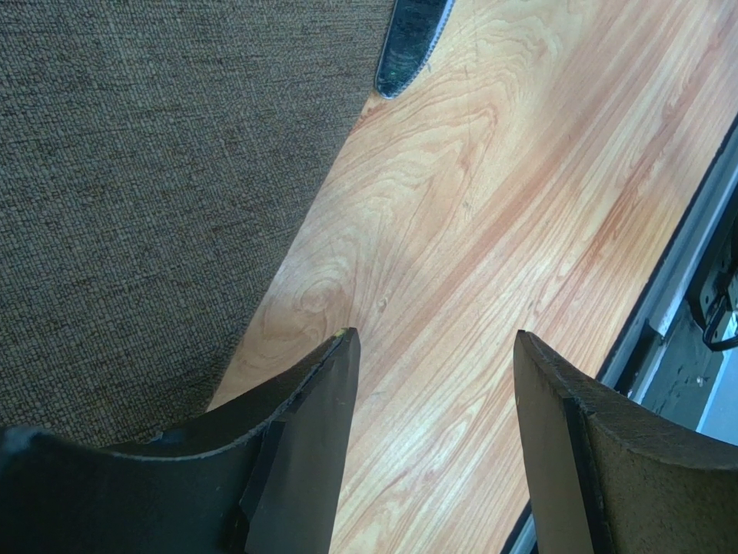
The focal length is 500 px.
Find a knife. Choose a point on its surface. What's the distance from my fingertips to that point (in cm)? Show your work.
Where the fingertips would meet: at (435, 345), depth: about 14.9 cm
Knife: at (409, 24), depth: about 17.3 cm
Forward = object depth - fingertip depth = 17.3 - 14.9 = 2.4 cm
Right of the fingertips: about -0.9 cm
Down from the fingertips: about -10.9 cm
Straight-line distance = sqrt(forward^2 + right^2 + down^2) = sqrt(2.4^2 + (-0.9)^2 + (-10.9)^2) = 11.2 cm
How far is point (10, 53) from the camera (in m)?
0.105
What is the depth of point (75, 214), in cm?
11.4
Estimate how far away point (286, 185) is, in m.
0.150
